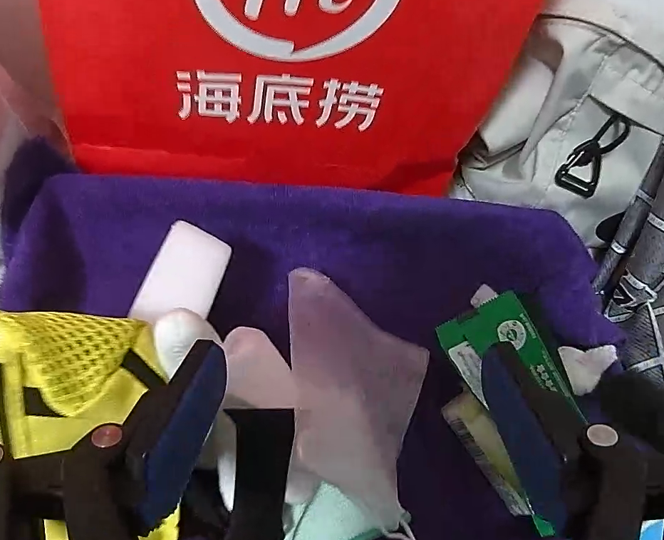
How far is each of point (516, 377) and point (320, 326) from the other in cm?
10.9

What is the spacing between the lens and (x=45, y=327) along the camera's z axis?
0.109 metres

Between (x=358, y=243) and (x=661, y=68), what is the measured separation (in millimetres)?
225

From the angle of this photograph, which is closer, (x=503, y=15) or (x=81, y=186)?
(x=503, y=15)

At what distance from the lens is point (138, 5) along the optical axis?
14.0 centimetres

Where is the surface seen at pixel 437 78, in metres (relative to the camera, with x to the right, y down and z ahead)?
(0.050, -0.091, 0.190)

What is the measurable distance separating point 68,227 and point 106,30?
108 millimetres

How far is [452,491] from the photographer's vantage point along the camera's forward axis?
0.194 meters

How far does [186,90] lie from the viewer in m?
0.179

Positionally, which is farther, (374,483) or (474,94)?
(474,94)

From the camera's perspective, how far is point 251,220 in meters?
0.233

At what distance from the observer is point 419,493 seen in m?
0.192

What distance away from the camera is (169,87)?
177 mm

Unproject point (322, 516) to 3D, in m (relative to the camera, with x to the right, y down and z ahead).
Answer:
(-0.005, 0.107, 0.168)

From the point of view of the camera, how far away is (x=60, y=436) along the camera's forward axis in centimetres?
11.9

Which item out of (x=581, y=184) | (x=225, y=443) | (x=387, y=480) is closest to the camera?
(x=225, y=443)

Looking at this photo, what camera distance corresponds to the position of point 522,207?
0.270 meters

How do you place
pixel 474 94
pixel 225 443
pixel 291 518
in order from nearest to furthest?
1. pixel 225 443
2. pixel 291 518
3. pixel 474 94

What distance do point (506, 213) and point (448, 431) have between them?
0.463 feet

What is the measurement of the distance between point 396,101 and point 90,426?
7.44 inches

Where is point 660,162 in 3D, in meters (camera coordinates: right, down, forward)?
(0.215, -0.066, 0.222)

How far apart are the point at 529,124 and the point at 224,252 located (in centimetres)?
20.2
